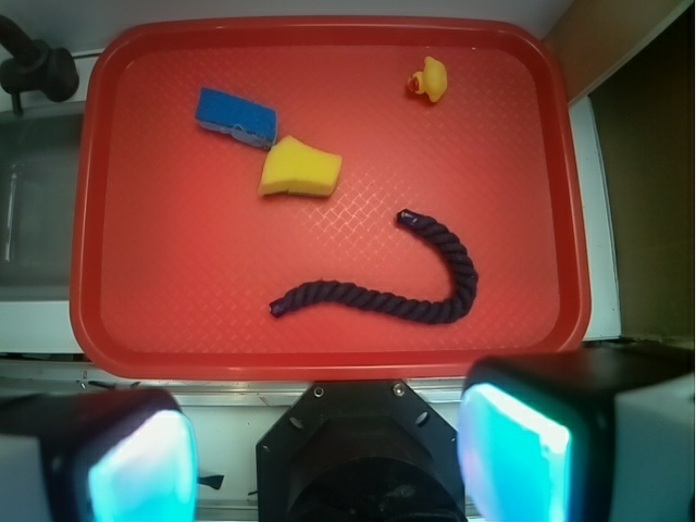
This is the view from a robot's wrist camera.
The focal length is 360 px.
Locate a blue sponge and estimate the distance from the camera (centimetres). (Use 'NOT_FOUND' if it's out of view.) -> <235, 116>, 27.3cm
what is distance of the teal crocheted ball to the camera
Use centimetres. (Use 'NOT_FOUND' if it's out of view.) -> NOT_FOUND
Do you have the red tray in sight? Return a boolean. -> true
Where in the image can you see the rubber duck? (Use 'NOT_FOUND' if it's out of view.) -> <430, 79>
